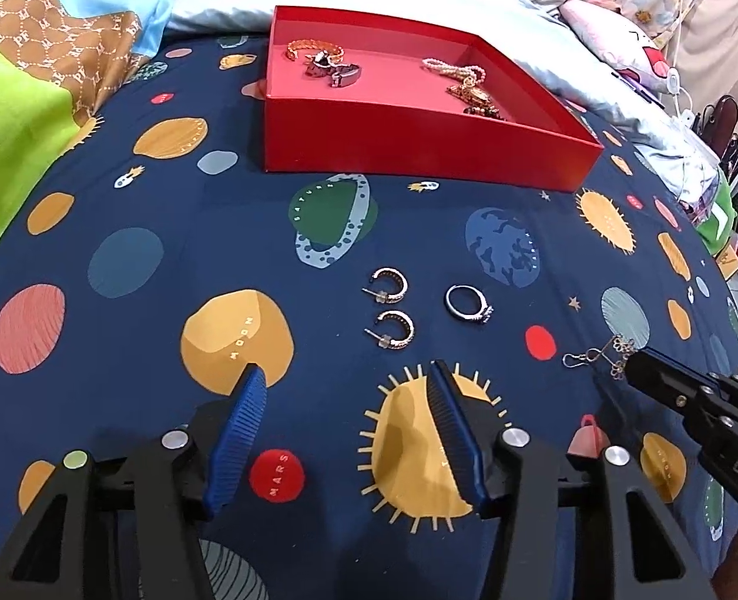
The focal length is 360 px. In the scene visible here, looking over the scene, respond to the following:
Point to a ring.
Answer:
[468,301]

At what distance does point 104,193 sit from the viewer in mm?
160

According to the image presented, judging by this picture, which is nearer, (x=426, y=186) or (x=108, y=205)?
(x=108, y=205)

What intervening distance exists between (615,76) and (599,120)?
47.5 centimetres

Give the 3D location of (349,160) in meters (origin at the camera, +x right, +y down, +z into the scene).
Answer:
(-0.010, -0.079, 0.194)

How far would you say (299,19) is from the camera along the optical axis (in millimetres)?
283

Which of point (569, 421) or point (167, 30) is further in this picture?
point (167, 30)

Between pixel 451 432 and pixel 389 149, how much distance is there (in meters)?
0.156

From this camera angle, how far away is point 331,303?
155 millimetres

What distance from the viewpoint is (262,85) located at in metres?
0.249

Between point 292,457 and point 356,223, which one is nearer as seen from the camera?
point 292,457

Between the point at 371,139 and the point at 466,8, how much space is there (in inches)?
24.10

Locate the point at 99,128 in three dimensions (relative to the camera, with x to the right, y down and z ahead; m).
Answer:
(-0.201, -0.125, 0.191)

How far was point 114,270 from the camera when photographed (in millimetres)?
138

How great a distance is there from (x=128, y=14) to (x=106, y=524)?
396 millimetres

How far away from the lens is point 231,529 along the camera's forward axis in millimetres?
99

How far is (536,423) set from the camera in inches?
5.70

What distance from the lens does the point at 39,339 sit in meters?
0.110
